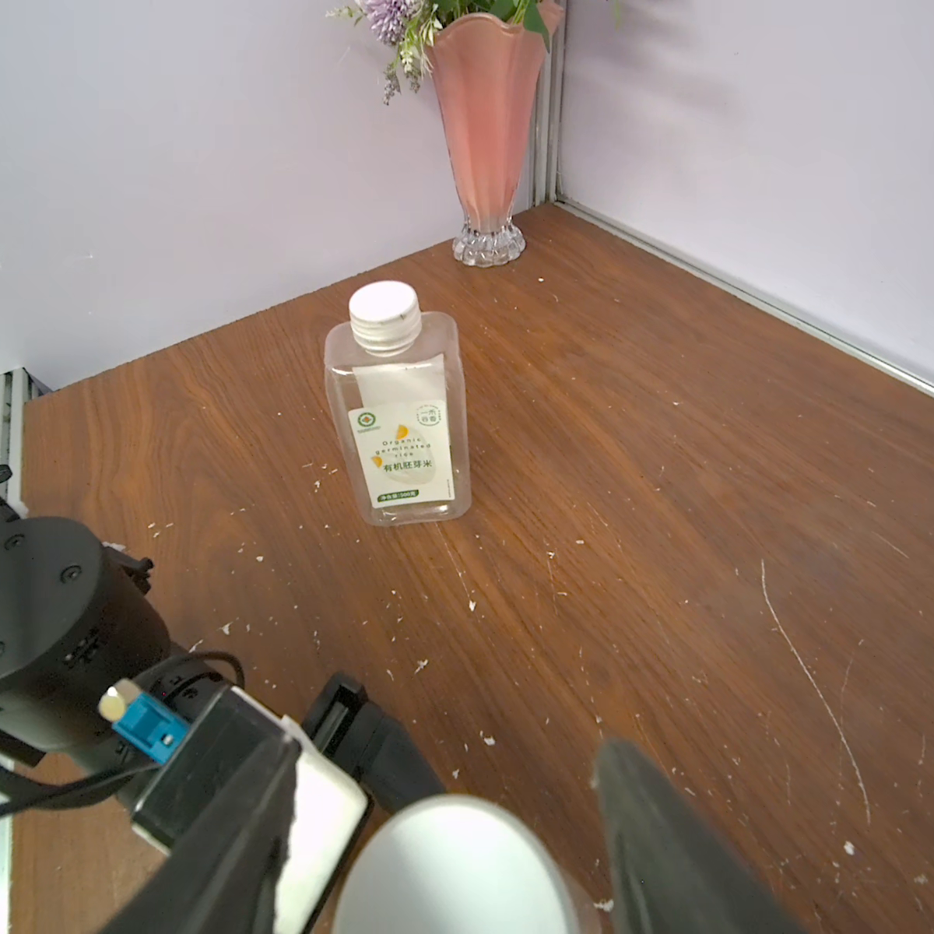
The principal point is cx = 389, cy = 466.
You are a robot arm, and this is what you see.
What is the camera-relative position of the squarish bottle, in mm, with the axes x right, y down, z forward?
(-16, -49, 304)
